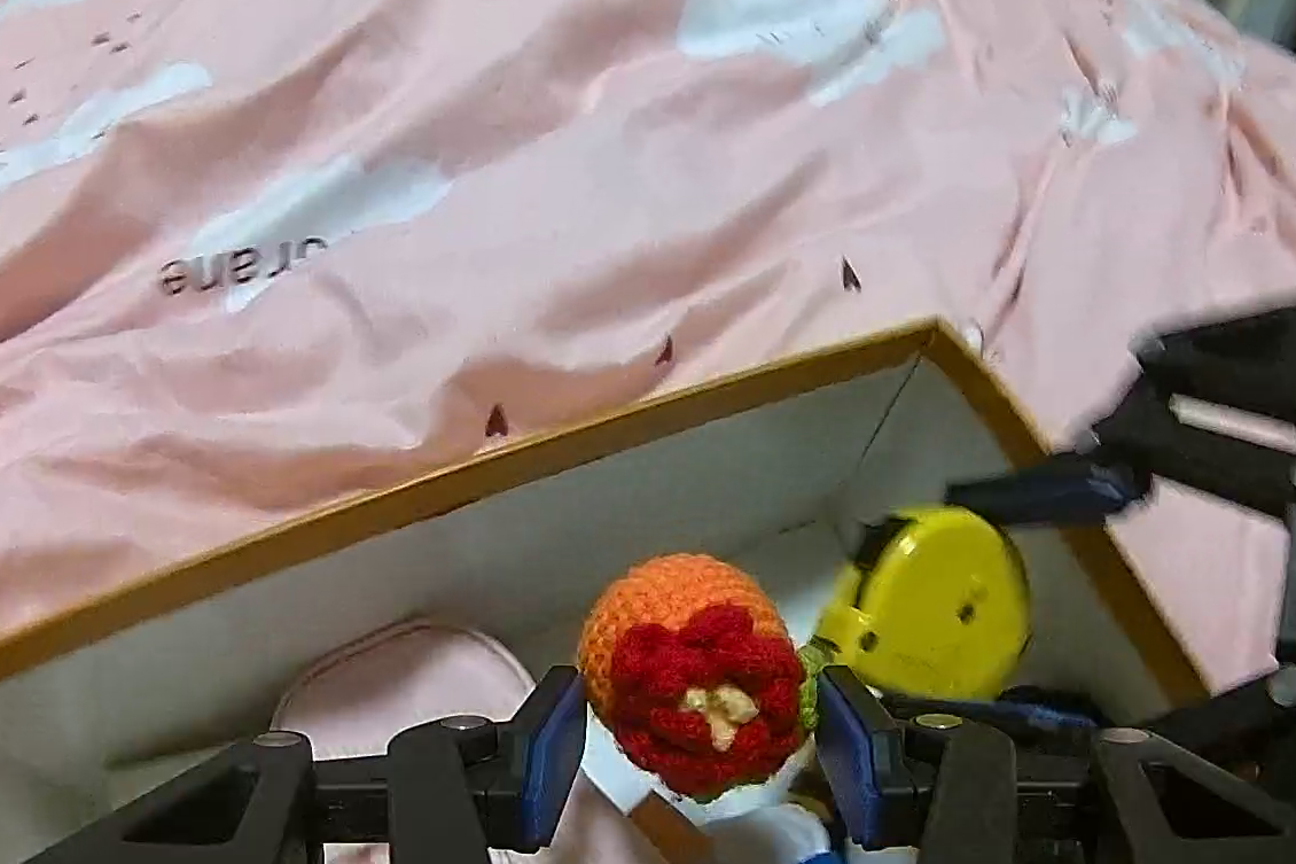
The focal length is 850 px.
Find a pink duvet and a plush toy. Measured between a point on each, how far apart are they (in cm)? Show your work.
Pink duvet: at (218, 226), depth ≈ 34.5 cm
Plush toy: at (689, 661), depth ≈ 13.2 cm
Difference in the image plane ≈ 27.7 cm
Depth difference = 34.5 - 13.2 = 21.3 cm
Distance = √(difference in the image plane² + depth difference²) = √(27.7² + 21.3²) = 34.9 cm
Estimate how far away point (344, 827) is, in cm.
8.6
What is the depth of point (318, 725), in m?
0.202
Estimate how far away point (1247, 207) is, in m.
0.431
